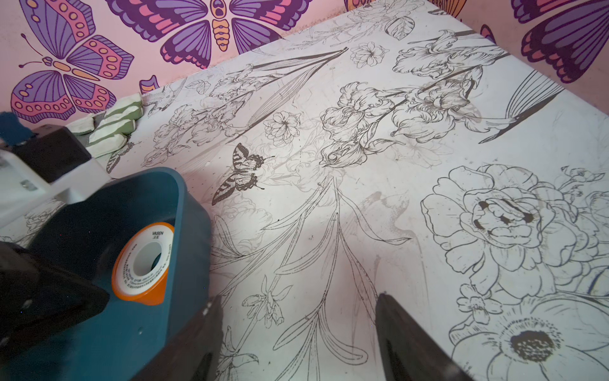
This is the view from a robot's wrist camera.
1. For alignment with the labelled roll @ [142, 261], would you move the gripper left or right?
Left, that's it.
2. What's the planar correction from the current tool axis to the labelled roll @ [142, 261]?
It's 0.158 metres to the left and 0.070 metres down in the gripper's frame.
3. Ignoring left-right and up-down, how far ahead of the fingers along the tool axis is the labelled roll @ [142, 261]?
Approx. 0.097 metres.
